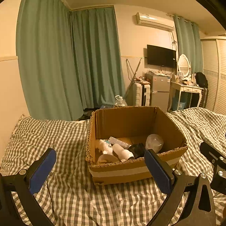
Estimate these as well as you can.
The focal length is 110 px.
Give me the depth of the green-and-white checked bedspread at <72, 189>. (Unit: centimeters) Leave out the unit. 23.8
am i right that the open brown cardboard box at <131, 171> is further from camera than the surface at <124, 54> no
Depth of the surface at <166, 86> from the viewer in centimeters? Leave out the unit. 193.9
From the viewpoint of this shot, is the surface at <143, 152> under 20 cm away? no
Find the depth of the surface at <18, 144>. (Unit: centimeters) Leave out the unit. 34.5
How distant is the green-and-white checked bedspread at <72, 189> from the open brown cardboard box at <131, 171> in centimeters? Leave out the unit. 18.5
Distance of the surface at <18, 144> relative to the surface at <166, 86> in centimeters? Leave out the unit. 232.6
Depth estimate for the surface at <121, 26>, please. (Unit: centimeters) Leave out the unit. 172.7
